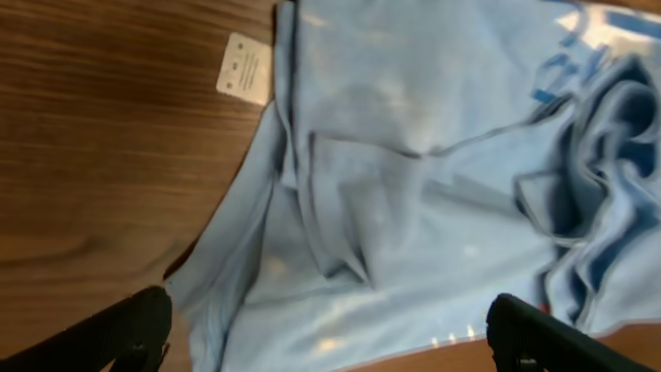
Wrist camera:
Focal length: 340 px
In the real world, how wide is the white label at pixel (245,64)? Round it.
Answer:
2 centimetres
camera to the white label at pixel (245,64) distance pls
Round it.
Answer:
15 centimetres
